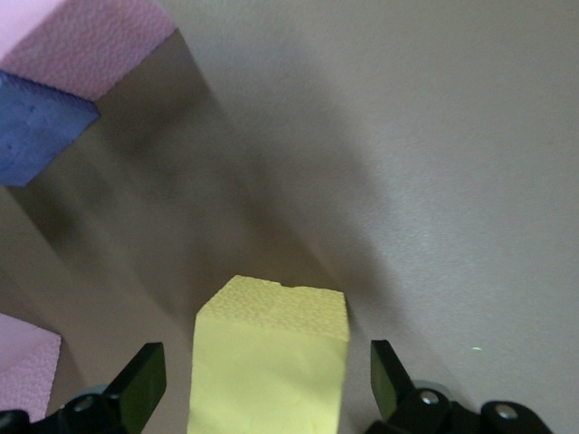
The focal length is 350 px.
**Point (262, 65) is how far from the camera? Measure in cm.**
17.3 cm, roughly.

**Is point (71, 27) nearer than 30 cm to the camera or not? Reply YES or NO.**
YES

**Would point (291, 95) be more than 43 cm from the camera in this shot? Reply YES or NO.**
NO

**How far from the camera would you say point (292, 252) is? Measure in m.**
That's 0.181 m.

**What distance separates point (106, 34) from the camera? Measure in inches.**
Its depth is about 5.9 in.

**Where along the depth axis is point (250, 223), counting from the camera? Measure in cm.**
I'd estimate 18.2 cm.

